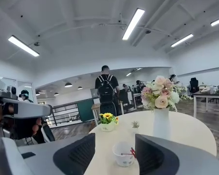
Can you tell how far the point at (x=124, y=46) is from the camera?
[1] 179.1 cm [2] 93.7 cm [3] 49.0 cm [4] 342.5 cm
[4] 342.5 cm
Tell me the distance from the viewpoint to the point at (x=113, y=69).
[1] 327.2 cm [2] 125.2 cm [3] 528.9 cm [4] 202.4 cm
[1] 327.2 cm
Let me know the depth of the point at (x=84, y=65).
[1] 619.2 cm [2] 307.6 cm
[2] 307.6 cm
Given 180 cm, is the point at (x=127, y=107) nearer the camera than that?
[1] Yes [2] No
[2] No
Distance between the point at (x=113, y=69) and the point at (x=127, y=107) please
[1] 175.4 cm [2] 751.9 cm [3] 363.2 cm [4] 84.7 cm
[1] 175.4 cm
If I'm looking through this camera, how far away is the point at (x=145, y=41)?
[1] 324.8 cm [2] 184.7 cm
[1] 324.8 cm
